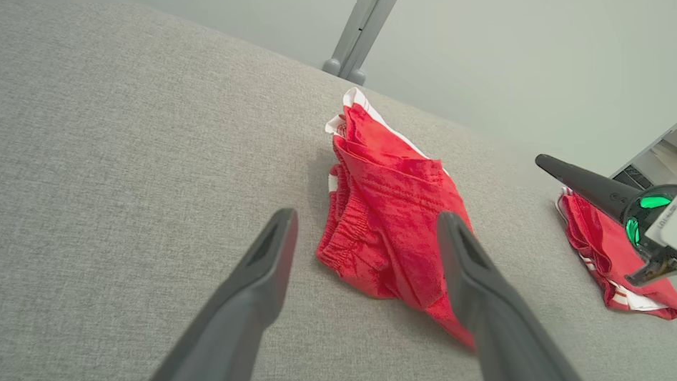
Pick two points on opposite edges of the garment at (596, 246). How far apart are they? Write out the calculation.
True span ≈ 20.2 cm
Opposite edges: (557, 201), (657, 316)
Apparent span = √((657 - 557)² + (316 - 201)²) = 152 px
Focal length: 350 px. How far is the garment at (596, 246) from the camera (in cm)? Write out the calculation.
Depth = focal length · true span / apparent span = 350 · 20.2 / 152 = 46.5 cm
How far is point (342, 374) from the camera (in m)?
0.221
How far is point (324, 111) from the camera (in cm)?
38.9
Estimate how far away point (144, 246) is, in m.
0.206
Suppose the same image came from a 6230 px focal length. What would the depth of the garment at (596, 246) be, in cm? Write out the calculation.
Depth = focal length · true span / apparent span = 6230 · 20.2 / 152 = 827.9 cm
